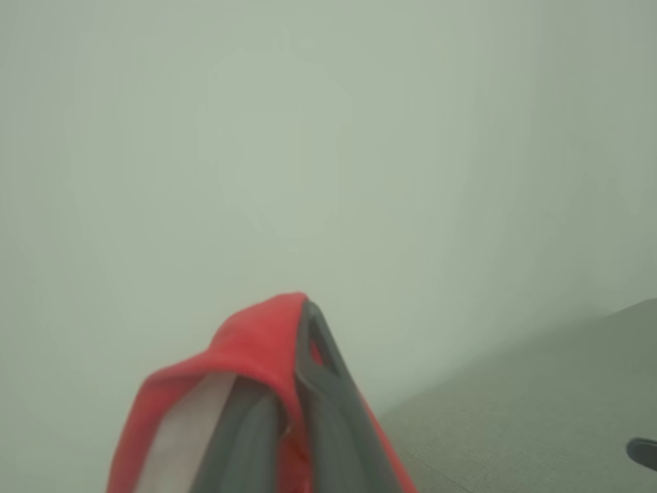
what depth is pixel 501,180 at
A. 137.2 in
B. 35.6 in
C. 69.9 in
B. 35.6 in
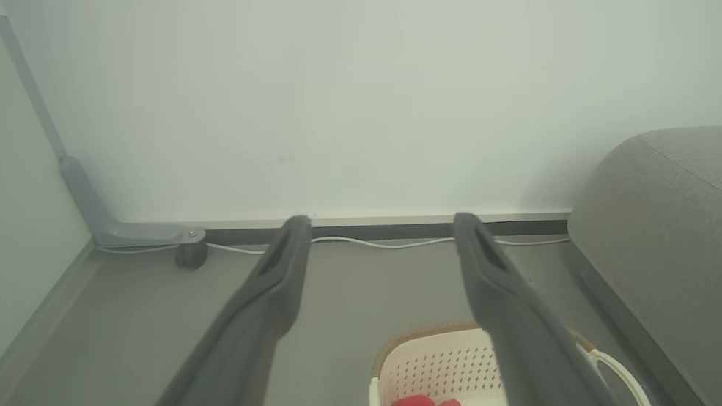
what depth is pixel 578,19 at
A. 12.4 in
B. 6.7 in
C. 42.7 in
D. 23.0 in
D. 23.0 in
